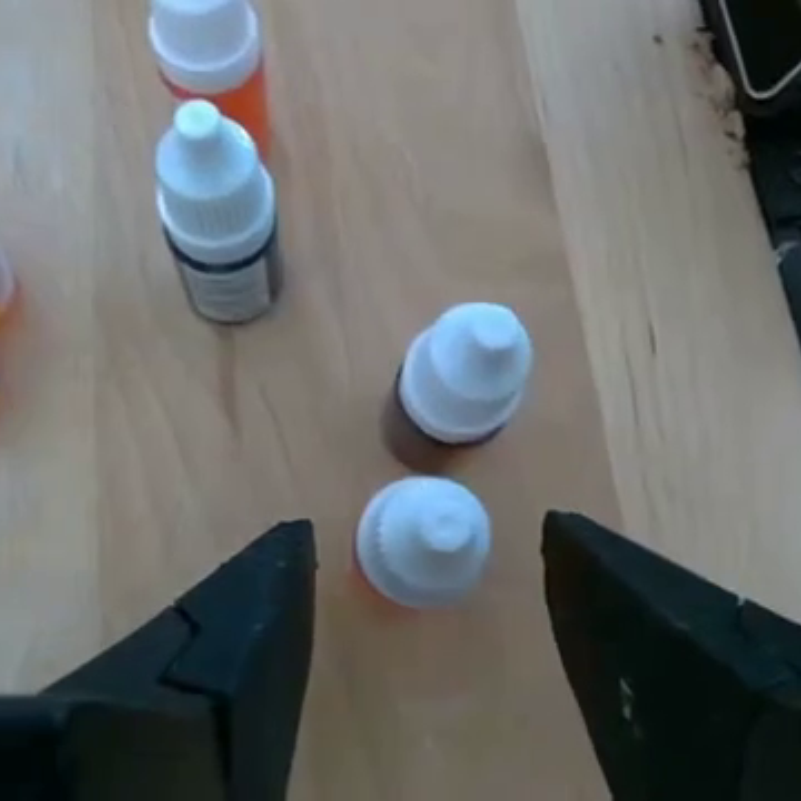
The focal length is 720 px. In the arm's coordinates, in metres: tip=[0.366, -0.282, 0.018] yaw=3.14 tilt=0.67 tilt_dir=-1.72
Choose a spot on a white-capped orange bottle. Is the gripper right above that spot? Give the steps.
White-capped orange bottle: at (421, 541)
Where the gripper would land: (423, 535)
Offset right in the picture: about 0.000 m
Offset up in the picture: about -0.001 m
Picture right, in the arm's axes = (cos(yaw), sin(yaw)) = (cos(3.14), sin(3.14)) = (-1.000, 0.002)
Picture up, in the arm's axes = (-sin(yaw), cos(yaw)) = (-0.002, -1.000)
Move = offset right * picture right + offset up * picture up = 0.000 * (-1.000, 0.002) + (-0.001) * (-0.002, -1.000) = (0.000, 0.001) m
Target = tip + move = (0.366, -0.282) + (0.000, 0.001) = (0.366, -0.281) m
Distance to move = sqrt(0.000^2 + 0.001^2) = 0.001 m
Lined up (within 0.02 m)? 0.001 < 0.02, so yes
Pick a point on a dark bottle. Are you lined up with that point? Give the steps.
Dark bottle: at (461, 377)
Where the gripper would land: (423, 535)
Offset right in the picture: about 0.001 m
Offset up in the picture: about 0.018 m
Picture right, in the arm's axes = (cos(yaw), sin(yaw)) = (cos(3.14), sin(3.14)) = (-1.000, 0.002)
Picture up, in the arm's axes = (-sin(yaw), cos(yaw)) = (-0.002, -1.000)
Move = offset right * picture right + offset up * picture up = 0.001 * (-1.000, 0.002) + 0.018 * (-0.002, -1.000) = (-0.001, -0.018) m
Target = tip + move = (0.366, -0.282) + (-0.001, -0.018) = (0.365, -0.300) m
Distance to move = sqrt((-0.001)^2 + (-0.018)^2) = 0.018 m
Lined up (within 0.02 m)? 0.018 < 0.02, so yes
